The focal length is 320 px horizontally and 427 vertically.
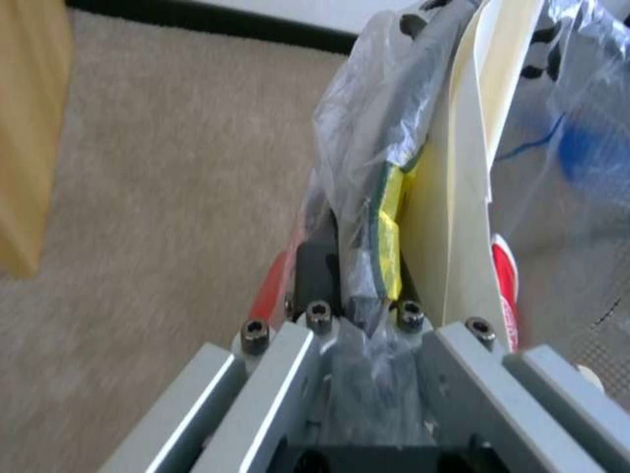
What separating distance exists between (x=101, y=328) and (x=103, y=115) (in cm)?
29.4

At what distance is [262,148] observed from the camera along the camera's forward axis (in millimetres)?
652

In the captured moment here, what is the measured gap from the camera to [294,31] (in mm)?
766

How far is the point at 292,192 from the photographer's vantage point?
24.57 inches

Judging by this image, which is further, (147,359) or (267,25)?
(267,25)

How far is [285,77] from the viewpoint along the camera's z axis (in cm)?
77.5

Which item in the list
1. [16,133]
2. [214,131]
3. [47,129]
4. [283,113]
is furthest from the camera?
[283,113]

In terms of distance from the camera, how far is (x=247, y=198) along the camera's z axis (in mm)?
585

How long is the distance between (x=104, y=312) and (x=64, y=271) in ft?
0.23

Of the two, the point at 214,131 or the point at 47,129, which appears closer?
the point at 47,129

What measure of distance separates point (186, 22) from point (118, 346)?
54.0 cm

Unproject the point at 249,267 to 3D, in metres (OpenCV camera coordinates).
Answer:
(-0.106, 0.039, 0.526)

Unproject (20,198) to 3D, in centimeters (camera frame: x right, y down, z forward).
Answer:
(-35.1, -3.3, 38.0)

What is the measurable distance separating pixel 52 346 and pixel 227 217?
26.9cm

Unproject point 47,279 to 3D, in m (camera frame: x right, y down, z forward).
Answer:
(-0.353, 0.043, 0.420)

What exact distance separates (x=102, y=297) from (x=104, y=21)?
464 mm

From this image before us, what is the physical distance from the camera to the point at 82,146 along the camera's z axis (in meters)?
0.52

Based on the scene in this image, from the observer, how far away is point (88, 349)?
40.5cm

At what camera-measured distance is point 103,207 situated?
1.606 feet

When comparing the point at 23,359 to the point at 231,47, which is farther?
the point at 231,47

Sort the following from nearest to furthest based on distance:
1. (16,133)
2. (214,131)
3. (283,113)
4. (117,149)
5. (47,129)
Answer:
(16,133) → (47,129) → (117,149) → (214,131) → (283,113)

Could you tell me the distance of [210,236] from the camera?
1.737ft

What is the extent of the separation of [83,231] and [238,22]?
1.563 feet
